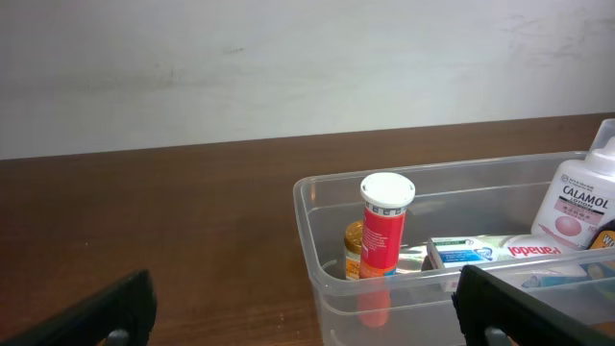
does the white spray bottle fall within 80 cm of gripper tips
yes
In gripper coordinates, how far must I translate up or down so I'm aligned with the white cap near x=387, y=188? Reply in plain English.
You'd move 2.6 cm down.
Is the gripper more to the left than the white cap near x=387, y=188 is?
yes
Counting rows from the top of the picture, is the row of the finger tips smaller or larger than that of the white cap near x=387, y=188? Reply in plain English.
The row number is larger for the finger tips.
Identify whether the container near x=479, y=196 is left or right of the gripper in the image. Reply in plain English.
I'd say right.
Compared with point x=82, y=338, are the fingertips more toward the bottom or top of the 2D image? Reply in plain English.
The fingertips are closer to the top edge than point x=82, y=338.
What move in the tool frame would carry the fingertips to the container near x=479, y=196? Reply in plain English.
Move 18.4 cm right, 9.7 cm down and 21.9 cm forward.
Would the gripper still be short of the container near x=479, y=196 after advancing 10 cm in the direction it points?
yes
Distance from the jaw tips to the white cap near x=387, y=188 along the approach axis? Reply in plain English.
10.7 cm or so.
